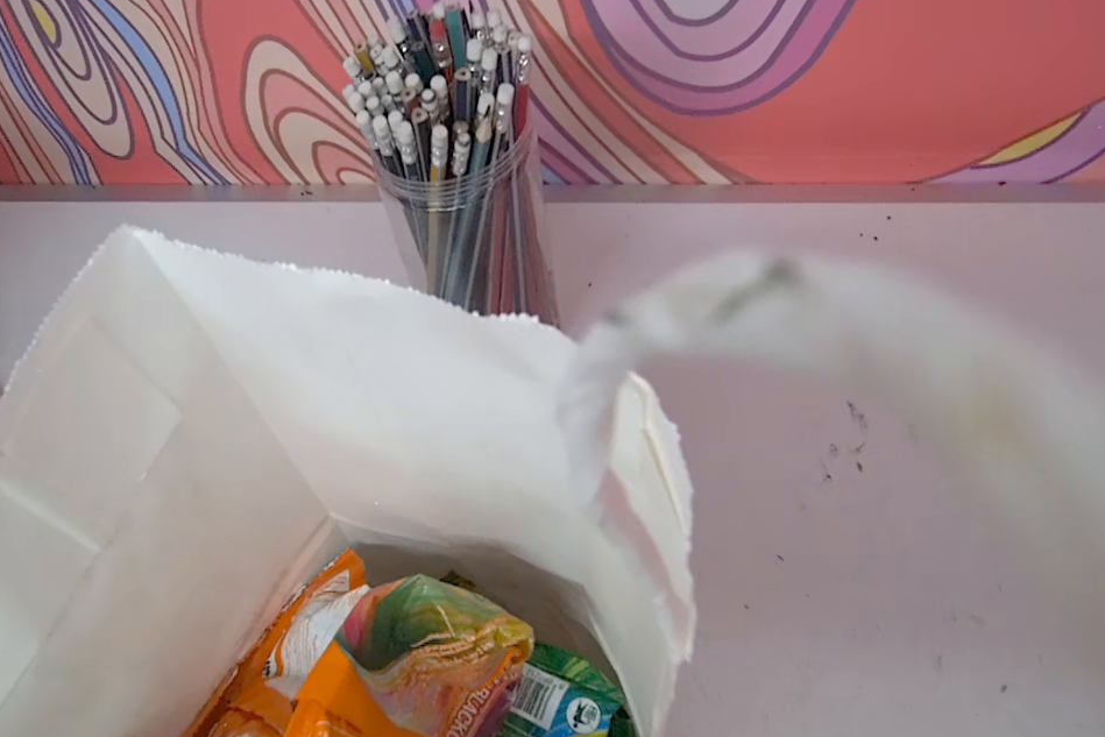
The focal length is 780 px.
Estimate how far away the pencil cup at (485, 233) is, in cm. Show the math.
Real size ≈ 7.8 cm
Edges: (400, 245), (543, 226)
Size in pixels = sqrt((543 - 400)^2 + (245 - 226)^2) = 144 px
Distance from the camera = focal length * real size / size in pixels = 780 * 7.8 / 144 = 42.2 cm
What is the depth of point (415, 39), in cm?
37.5
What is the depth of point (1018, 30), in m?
0.436
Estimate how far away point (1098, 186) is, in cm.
48.0
